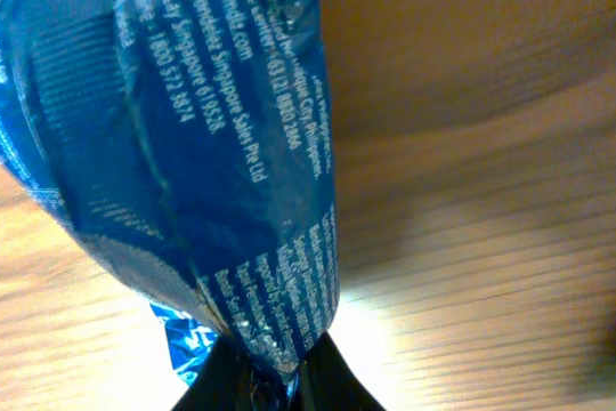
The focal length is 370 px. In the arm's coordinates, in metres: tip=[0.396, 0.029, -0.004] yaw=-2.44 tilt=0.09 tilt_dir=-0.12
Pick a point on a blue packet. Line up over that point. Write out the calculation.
Blue packet: at (150, 104)
Where the gripper would land: (266, 320)
Gap right in the image ≈ -0.015 m
Gap up in the image ≈ 0.061 m
Image right, in the arm's axes = (cos(yaw), sin(yaw)) = (cos(-2.44), sin(-2.44)) = (-0.764, -0.645)
Image up, in the arm's axes = (-sin(yaw), cos(yaw)) = (0.645, -0.764)
Move = gap right * image right + gap up * image up = -0.015 * (-0.764, -0.645) + 0.061 * (0.645, -0.764) = (0.051, -0.037) m
Goal = tip + move = (0.396, 0.029) + (0.051, -0.037) = (0.447, -0.008) m
Distance to move = sqrt(0.051^2 + (-0.037)^2) = 0.063 m
Lined up before the move (within 0.02 m)? 0.063 >= 0.02, so no
